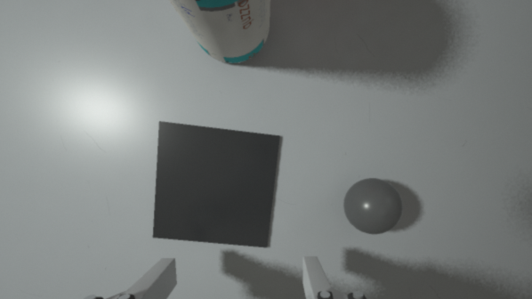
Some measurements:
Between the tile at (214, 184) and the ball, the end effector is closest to the tile.
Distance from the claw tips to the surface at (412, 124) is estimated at seventeen centimetres.
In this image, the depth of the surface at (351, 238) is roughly twenty centimetres.
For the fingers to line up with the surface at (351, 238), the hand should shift eight centimetres to the right.
